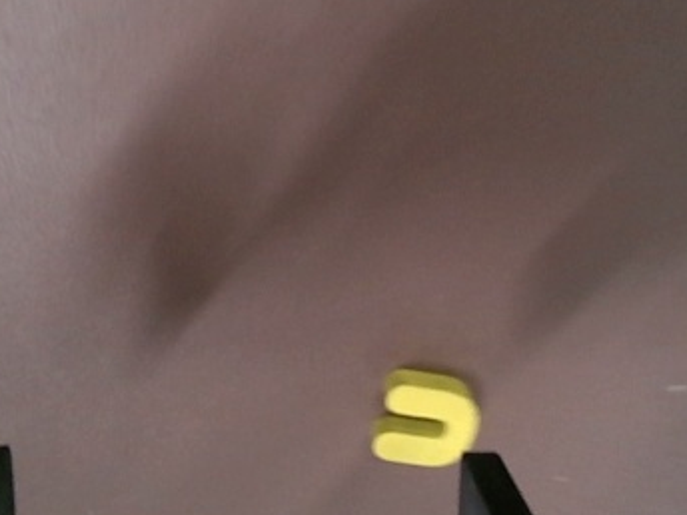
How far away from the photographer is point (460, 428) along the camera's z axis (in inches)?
7.93

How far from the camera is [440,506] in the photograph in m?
0.222

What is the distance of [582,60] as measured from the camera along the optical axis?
0.559 feet

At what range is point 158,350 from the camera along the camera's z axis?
0.195 metres

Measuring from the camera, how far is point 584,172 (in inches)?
7.17

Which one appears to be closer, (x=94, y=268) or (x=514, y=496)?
(x=514, y=496)

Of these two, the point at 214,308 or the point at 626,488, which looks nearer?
the point at 214,308

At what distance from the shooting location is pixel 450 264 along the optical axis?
0.190 metres

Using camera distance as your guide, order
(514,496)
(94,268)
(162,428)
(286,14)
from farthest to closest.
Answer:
(162,428) > (94,268) > (286,14) > (514,496)

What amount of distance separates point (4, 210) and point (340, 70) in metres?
0.085

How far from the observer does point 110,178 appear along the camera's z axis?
175mm

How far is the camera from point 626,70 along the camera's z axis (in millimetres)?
172

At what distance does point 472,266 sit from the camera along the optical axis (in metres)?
0.191

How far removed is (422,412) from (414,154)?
66 millimetres

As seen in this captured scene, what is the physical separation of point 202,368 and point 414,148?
0.254 feet

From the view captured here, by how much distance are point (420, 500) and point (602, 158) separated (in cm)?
10.5

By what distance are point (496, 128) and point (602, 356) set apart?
0.068 metres

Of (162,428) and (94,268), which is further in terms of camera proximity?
(162,428)

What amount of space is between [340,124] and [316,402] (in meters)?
0.075

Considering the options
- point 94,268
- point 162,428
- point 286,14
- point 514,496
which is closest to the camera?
point 514,496

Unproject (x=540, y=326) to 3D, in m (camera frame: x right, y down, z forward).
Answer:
(0.049, 0.017, 0.199)

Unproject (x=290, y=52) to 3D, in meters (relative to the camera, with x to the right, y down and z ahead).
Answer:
(-0.012, -0.045, 0.165)

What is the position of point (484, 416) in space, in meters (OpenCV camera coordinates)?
(0.037, 0.041, 0.210)
